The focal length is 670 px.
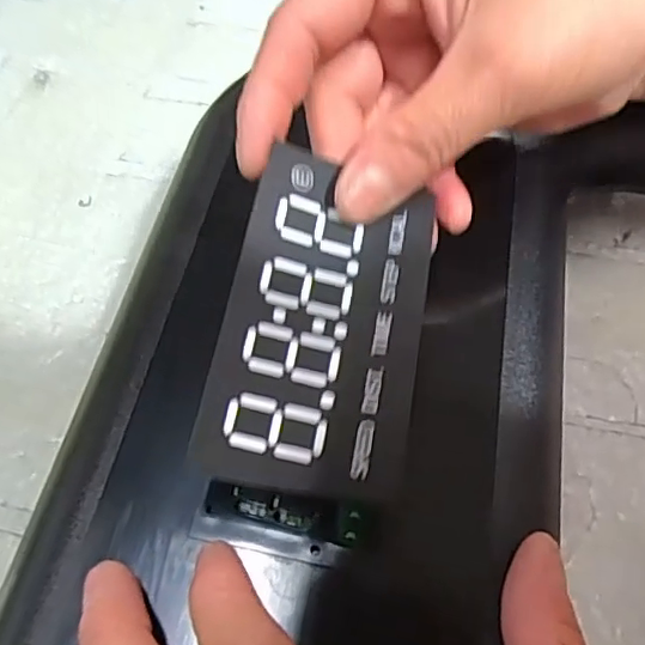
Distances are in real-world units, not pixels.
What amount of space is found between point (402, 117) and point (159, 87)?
193 mm

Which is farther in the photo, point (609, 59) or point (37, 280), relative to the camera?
point (37, 280)

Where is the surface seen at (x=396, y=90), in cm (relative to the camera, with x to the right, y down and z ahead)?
(2.3, -7.1, 20.5)

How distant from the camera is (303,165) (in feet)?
0.610

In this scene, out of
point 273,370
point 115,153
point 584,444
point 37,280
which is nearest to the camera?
point 273,370

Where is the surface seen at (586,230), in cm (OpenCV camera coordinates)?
(11.0, -3.8, 28.1)

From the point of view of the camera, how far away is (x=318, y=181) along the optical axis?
18.7cm

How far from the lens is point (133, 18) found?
353 millimetres

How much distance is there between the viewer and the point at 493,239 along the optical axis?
20.1 cm

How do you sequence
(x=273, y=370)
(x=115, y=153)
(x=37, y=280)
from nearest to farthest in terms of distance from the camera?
(x=273, y=370) → (x=37, y=280) → (x=115, y=153)

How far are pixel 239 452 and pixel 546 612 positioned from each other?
76mm

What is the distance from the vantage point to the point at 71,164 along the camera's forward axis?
30.3 cm

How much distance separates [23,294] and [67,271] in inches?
0.76

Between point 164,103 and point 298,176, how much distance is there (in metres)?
0.167

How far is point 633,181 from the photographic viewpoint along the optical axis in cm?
25.3

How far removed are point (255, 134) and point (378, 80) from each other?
0.155 ft

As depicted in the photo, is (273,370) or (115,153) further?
(115,153)

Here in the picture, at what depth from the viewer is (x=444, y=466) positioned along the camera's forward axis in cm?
17.4

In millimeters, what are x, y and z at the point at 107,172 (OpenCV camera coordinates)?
(-96, -67, 301)

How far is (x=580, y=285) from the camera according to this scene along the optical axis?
10.47 inches

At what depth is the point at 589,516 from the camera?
219 millimetres

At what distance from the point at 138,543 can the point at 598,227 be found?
219 millimetres

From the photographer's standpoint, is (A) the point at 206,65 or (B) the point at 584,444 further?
(A) the point at 206,65
